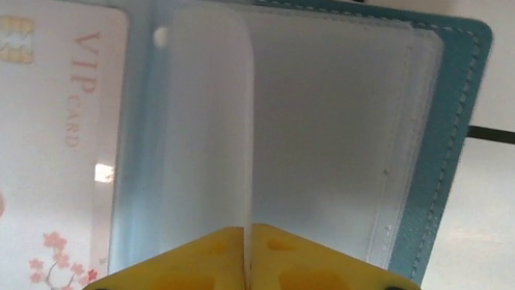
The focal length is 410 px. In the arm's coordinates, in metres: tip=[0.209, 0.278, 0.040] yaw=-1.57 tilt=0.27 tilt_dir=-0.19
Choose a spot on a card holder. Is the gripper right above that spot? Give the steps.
Card holder: pixel (445, 125)
Spot straight below the gripper: (241, 199)
Gap right in the image ≈ 0.059 m
Gap up in the image ≈ 0.020 m
Image right, in the arm's axes = (cos(yaw), sin(yaw)) = (cos(-1.57), sin(-1.57)) = (0.001, -1.000)
Image up, in the arm's axes = (-sin(yaw), cos(yaw)) = (1.000, 0.001)
Move = gap right · image right + gap up · image up = 0.059 · (0.001, -1.000) + 0.020 · (1.000, 0.001) = (0.020, -0.059) m
Goal = tip + move = (0.209, 0.278) + (0.020, -0.059) = (0.229, 0.219) m
Distance to move = √(0.020² + (-0.059)²) = 0.062 m
Lined up (within 0.02 m)? 0.062 ≥ 0.02, so no
